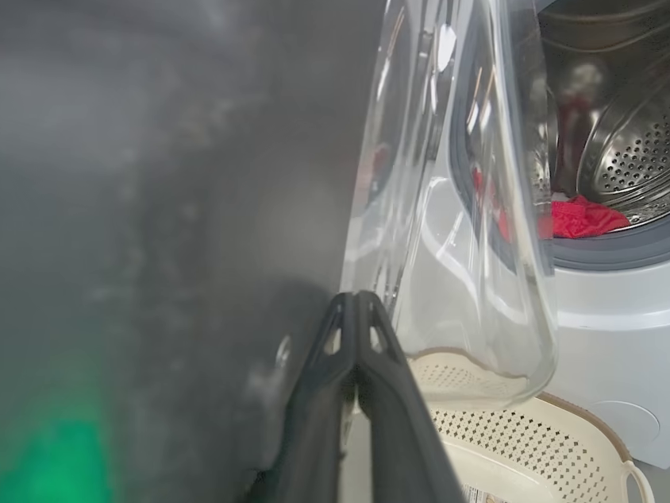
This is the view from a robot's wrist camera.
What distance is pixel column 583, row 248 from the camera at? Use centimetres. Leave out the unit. 45.5
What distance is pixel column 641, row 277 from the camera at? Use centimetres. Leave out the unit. 43.1
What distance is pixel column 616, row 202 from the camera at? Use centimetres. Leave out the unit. 65.9
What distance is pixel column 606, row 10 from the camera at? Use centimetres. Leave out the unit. 52.6
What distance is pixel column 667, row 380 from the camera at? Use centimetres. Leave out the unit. 46.4
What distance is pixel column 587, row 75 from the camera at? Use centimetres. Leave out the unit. 60.3
